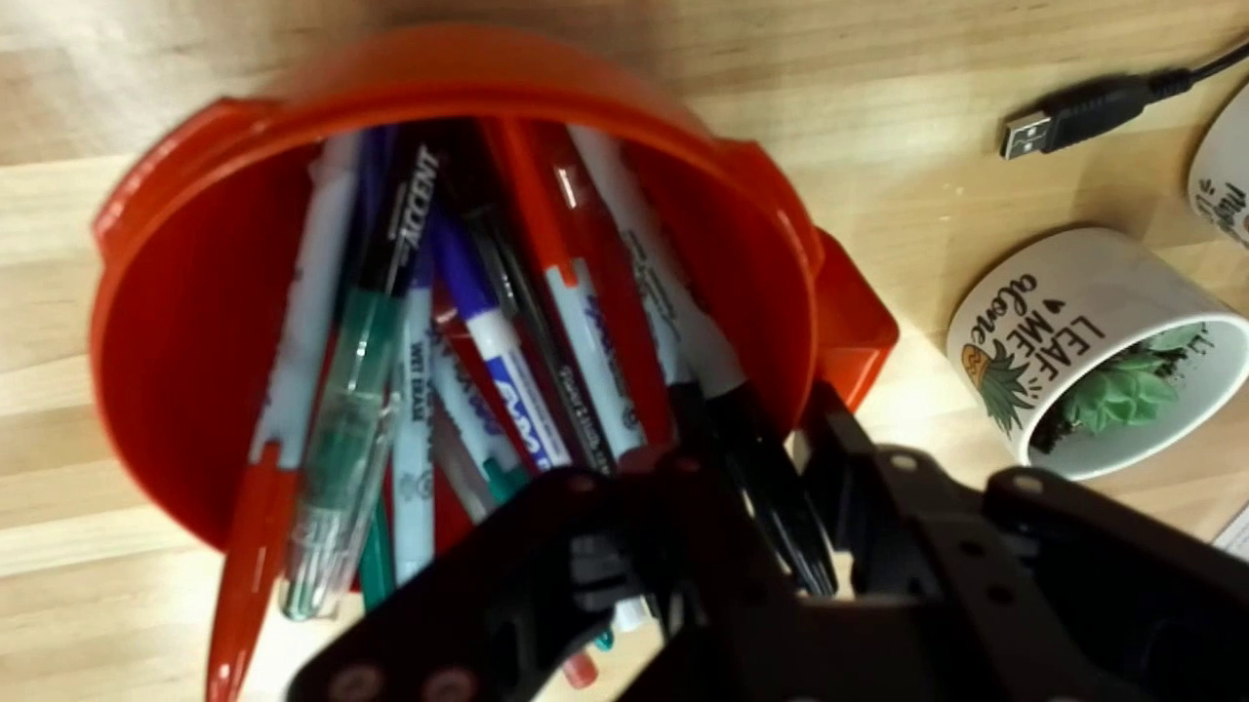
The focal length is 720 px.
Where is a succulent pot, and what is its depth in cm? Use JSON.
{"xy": [1063, 313], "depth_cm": 23.1}
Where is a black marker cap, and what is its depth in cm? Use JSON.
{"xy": [776, 494], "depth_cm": 14.6}
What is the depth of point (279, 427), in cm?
13.7
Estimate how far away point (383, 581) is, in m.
0.159
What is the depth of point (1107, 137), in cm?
23.1
